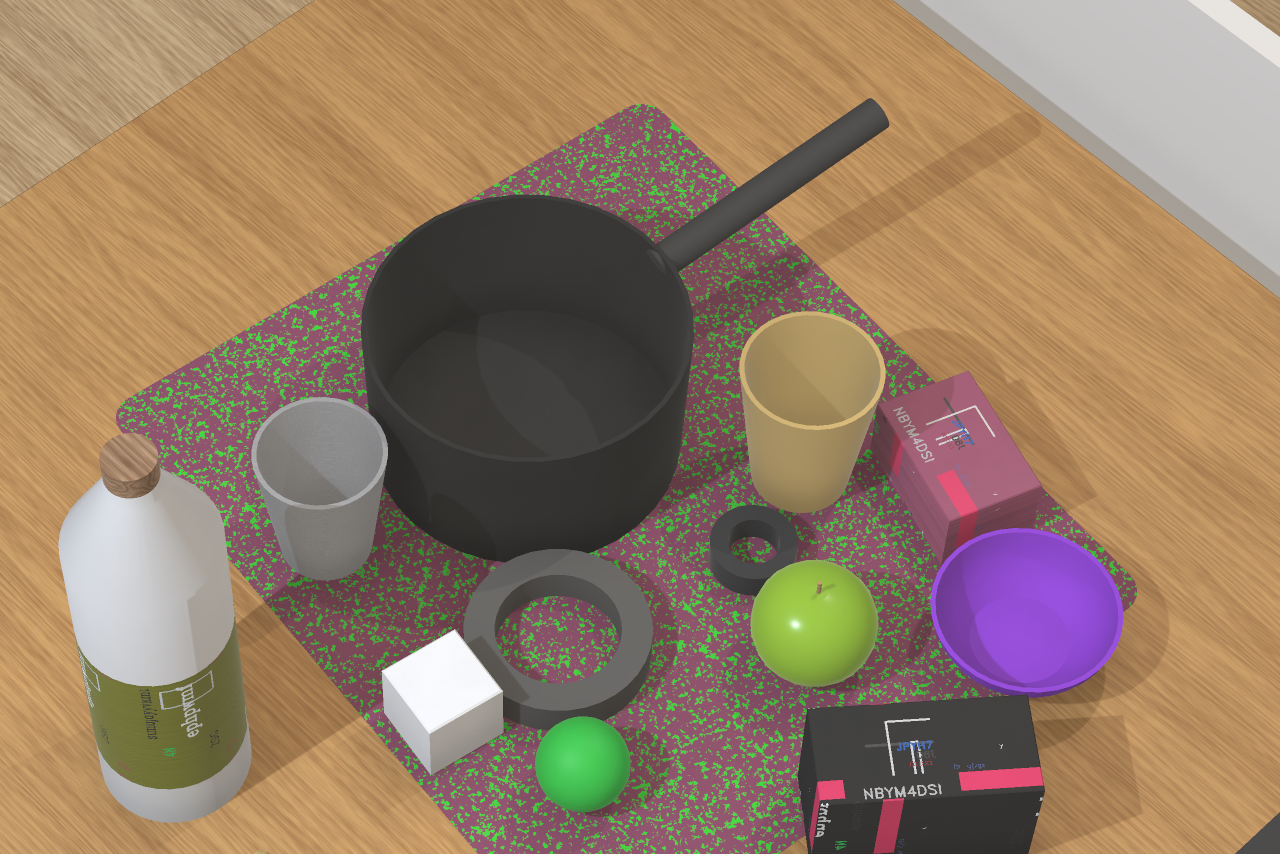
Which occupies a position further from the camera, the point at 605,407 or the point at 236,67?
the point at 236,67

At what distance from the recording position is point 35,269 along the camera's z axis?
7.256ft

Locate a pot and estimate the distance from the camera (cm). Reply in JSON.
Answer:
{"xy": [548, 358], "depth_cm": 217.9}

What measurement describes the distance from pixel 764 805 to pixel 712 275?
0.390 m

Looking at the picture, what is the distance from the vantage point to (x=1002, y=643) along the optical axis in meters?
2.068

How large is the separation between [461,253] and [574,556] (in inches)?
8.31

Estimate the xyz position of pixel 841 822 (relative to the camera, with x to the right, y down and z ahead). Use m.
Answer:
(0.114, 0.223, 1.934)

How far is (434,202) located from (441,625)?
32.7 centimetres

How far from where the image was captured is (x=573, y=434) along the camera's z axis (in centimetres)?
214.6

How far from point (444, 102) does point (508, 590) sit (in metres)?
0.406

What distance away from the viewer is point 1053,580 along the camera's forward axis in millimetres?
2083

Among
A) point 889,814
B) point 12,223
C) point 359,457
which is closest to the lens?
point 889,814

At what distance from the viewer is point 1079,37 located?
2.297m

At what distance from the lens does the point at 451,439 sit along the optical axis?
7.022 feet

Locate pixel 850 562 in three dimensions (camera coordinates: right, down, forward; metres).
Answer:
(0.129, 0.083, 2.102)

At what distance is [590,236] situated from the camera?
212.9cm

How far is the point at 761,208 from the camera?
6.911ft

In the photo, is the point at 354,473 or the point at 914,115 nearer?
the point at 354,473
